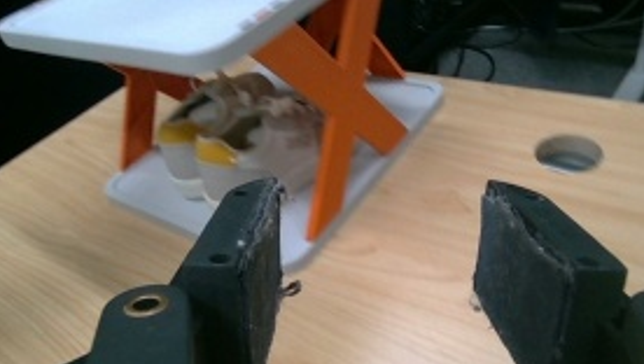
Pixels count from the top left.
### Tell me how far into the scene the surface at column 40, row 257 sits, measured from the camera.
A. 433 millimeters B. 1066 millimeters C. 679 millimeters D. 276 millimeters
A. 433 millimeters

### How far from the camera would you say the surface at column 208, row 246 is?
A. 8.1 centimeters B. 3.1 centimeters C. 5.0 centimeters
A. 8.1 centimeters

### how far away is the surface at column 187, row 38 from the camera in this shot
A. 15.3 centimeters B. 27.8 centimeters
B. 27.8 centimeters

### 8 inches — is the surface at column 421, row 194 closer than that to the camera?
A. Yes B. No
B. No

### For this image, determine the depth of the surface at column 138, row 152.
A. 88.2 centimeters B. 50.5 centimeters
B. 50.5 centimeters

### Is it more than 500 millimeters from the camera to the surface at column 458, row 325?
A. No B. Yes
A. No

